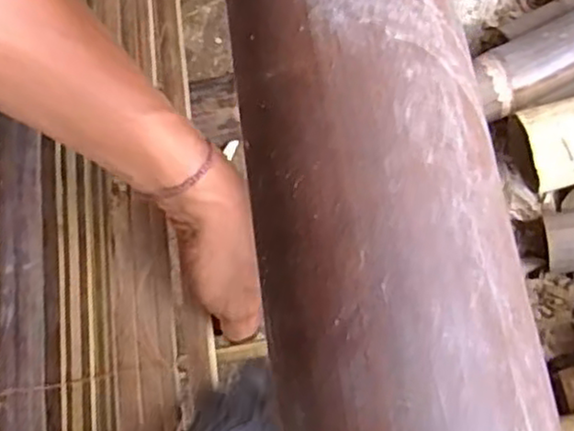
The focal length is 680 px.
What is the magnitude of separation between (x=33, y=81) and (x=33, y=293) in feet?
0.593

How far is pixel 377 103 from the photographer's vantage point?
16.1cm

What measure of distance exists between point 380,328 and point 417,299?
0.010m

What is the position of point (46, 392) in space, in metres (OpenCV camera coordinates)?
(-0.139, 0.101, 0.447)

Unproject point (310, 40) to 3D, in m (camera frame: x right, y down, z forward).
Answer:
(0.006, -0.044, 0.167)

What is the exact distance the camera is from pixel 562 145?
570 mm

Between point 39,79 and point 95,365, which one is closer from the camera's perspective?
point 39,79

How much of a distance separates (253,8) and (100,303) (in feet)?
1.017

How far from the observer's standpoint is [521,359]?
156 millimetres

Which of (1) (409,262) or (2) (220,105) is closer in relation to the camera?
(1) (409,262)

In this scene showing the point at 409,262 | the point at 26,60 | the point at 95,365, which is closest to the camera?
the point at 409,262

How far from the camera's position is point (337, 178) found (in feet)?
0.527

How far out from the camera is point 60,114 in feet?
1.089

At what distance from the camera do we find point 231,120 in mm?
466

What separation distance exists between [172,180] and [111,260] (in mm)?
121

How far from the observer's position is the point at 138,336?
0.441 meters

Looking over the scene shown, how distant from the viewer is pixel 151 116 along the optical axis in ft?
1.114

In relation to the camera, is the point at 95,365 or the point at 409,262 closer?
the point at 409,262

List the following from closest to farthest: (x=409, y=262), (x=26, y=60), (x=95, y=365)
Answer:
(x=409, y=262) → (x=26, y=60) → (x=95, y=365)

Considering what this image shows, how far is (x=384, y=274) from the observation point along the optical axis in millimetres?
153

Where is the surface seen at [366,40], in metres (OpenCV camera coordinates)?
(0.020, -0.043, 0.164)

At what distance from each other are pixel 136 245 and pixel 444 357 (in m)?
0.332

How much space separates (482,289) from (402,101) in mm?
48
